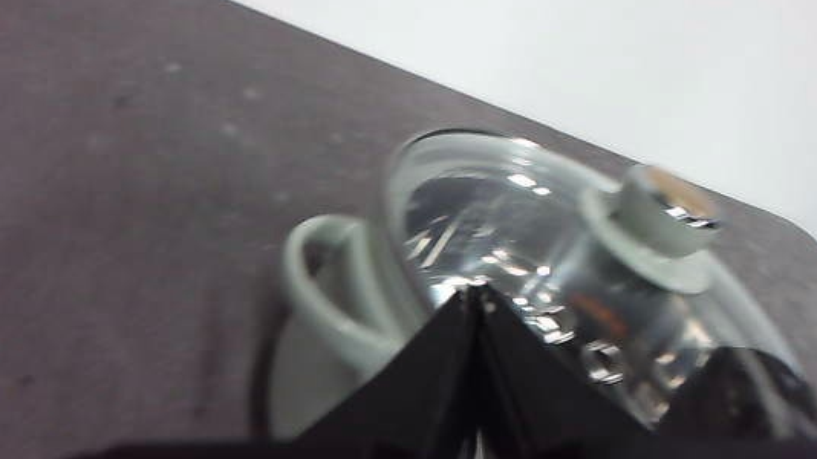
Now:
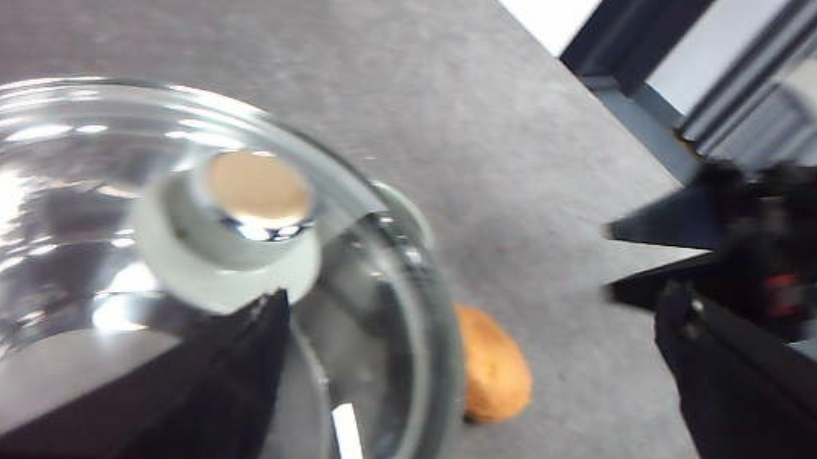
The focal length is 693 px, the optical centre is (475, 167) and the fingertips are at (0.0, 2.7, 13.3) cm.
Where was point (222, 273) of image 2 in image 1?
[647, 250]
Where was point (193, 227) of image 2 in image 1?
[627, 206]
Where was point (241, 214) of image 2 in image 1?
[669, 202]
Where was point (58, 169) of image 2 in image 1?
[516, 207]
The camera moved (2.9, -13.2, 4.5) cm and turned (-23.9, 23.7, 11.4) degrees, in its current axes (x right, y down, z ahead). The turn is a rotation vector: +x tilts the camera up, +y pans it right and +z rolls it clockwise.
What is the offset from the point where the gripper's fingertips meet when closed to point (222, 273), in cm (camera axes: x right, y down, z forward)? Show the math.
Same point in image 1: (647, 250)
Lens distortion: small
With the camera's turn undone = (647, 250) rotated by (23.9, -23.7, -11.4) degrees = (337, -55)
Shift in y = -55 − 273 = -328 px
Pixels from centre = -55 − 167 = -222 px
Depth = (focal length × move down − pixels from centre × move ahead) / shift = (693 × (-13.2) − (-222) × 4.5) / (-328) = (-9147.6 − (-999)) / (-328) = -8148.6 / (-328) = 24.8 cm
Right of the camera = (x − centre x) × depth / focal length = (222 − 475) × 24.8 / 693 = -9.1 cm
Down from the camera = (y − centre y) × depth / focal length = (273 − 167) × 24.8 / 693 = 3.8 cm
Offset = (right, down, depth) − fingertips = (-9.1, 3.8, 24.8) − (0.0, 2.7, 13.3) = (-9.1, 1.1, 11.5) cm
Between the fingers? no
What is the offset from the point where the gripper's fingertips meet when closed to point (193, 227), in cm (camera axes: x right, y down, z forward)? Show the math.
Same point in image 1: (627, 206)
Lens distortion: small
With the camera's turn undone = (627, 206) rotated by (23.9, -23.7, -11.4) degrees = (308, -100)
Shift in y = -100 − 227 = -327 px
Pixels from centre = -100 − 167 = -267 px
Depth = (focal length × move down − pixels from centre × move ahead) / shift = (693 × (-13.2) − (-267) × 4.5) / (-327) = (-9147.6 − (-1201.5)) / (-327) = -7946.1 / (-327) = 24.3 cm
Right of the camera = (x − centre x) × depth / focal length = (193 − 475) × 24.3 / 693 = -9.9 cm
Down from the camera = (y − centre y) × depth / focal length = (227 − 167) × 24.3 / 693 = 2.1 cm
Offset = (right, down, depth) − fingertips = (-9.9, 2.1, 24.3) − (0.0, 2.7, 13.3) = (-9.9, -0.6, 11.0) cm
Between the fingers? no
